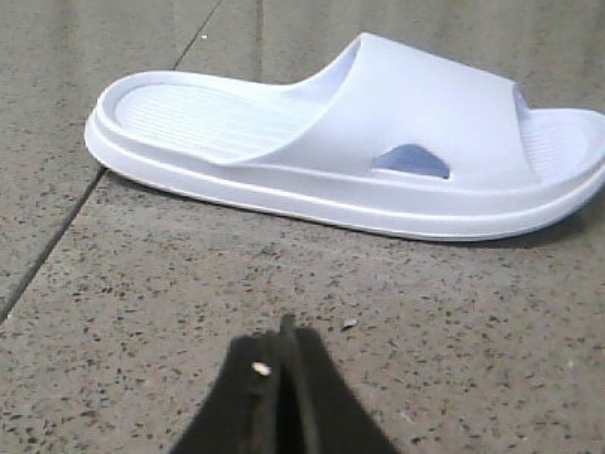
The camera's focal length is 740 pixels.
- How far am I from the slipper at x=403, y=140, measured at the fingertips? Report lengths in mm.
- 198 millimetres.
